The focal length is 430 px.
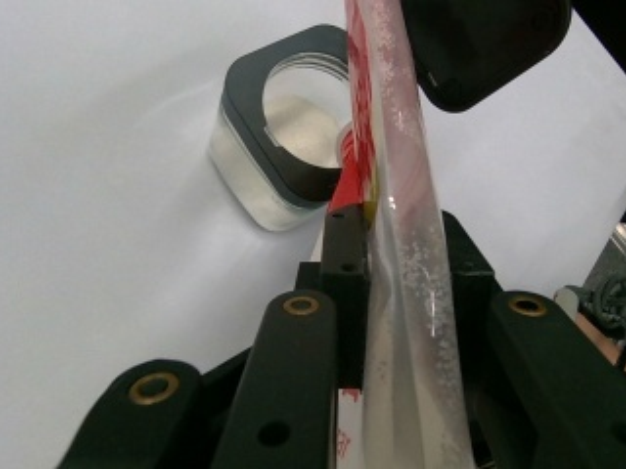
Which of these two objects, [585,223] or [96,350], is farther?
[585,223]

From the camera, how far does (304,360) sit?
63 millimetres

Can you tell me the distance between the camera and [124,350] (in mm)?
225

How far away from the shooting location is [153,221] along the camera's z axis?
24.1cm

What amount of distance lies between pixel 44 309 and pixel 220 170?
0.365 feet

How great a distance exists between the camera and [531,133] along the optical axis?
340mm

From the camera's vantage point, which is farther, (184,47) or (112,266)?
(184,47)

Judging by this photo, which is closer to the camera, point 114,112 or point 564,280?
point 114,112

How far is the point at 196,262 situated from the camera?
0.800 ft

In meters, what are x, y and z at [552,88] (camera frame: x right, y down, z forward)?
(0.210, -0.128, 0.355)

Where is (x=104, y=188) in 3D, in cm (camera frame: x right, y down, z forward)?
(-11.2, -2.5, 23.7)

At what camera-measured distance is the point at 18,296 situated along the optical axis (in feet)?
0.709

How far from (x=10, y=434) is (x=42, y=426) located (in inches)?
0.47

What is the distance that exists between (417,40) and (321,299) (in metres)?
0.160

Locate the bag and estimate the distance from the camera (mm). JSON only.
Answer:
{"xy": [400, 118], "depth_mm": 86}

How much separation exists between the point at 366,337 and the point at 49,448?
20.1 centimetres

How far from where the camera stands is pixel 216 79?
0.874ft

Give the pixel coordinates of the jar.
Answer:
(282, 147)

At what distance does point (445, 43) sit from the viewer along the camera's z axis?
18.2 centimetres
